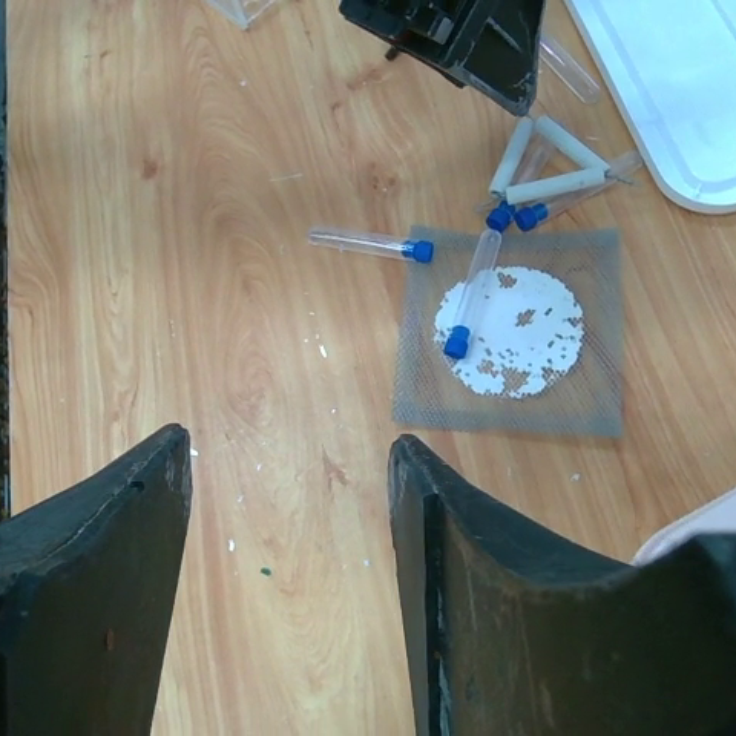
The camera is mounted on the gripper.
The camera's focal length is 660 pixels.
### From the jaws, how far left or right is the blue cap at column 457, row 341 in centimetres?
Right by 8.8cm

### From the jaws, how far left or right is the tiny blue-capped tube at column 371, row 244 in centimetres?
Right by 4.1cm

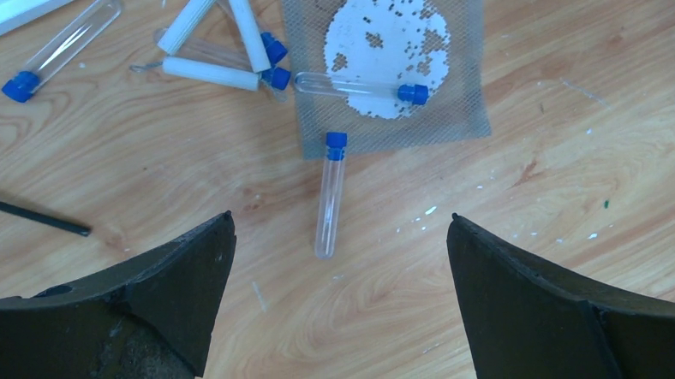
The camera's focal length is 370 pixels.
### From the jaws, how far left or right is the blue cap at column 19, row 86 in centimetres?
Left by 19.0cm

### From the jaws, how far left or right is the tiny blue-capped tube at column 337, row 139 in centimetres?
Left by 0.4cm

